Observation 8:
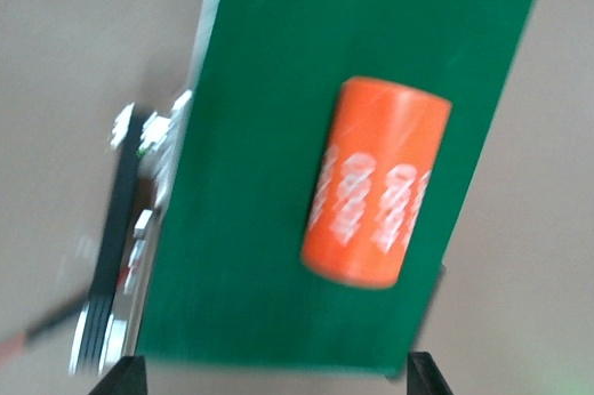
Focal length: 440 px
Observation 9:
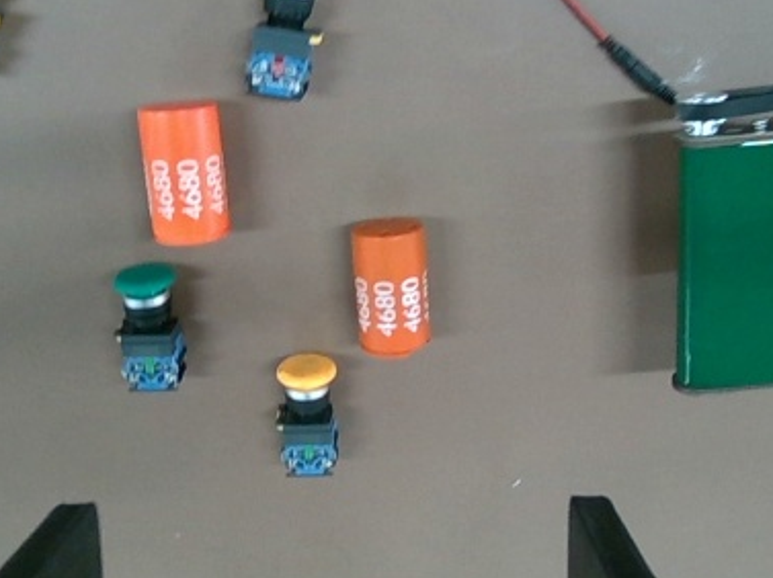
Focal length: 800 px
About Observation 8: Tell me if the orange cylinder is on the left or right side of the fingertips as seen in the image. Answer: right
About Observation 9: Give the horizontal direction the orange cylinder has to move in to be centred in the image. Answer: right
